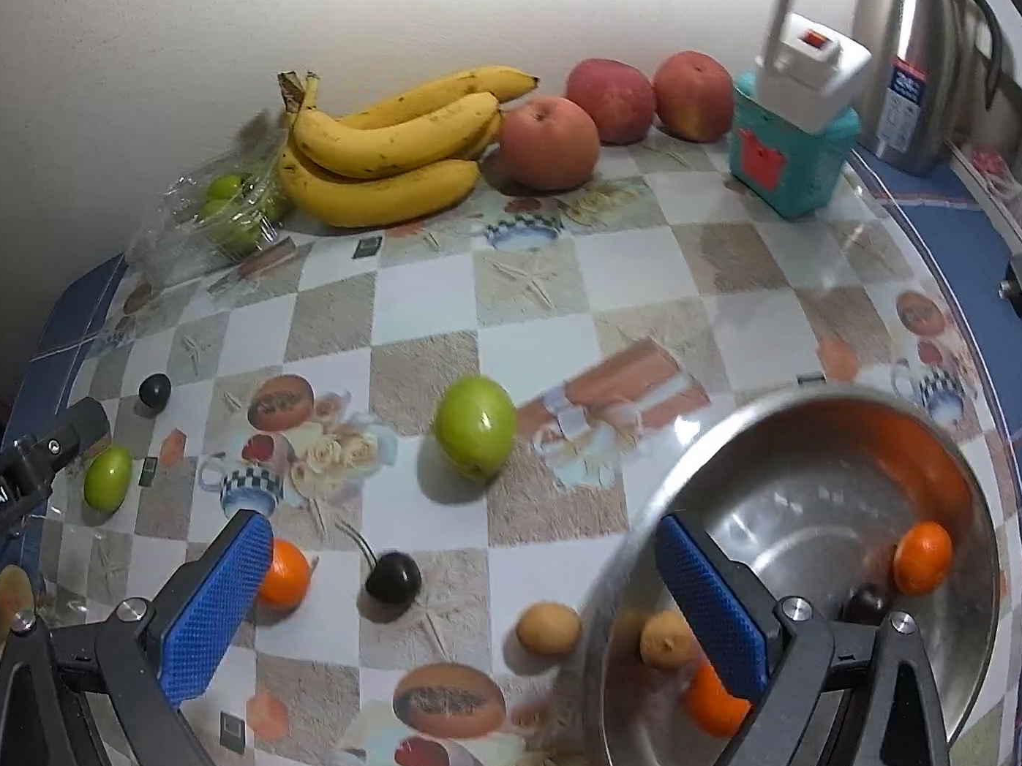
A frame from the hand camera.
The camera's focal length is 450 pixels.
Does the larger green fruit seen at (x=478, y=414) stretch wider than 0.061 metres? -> no
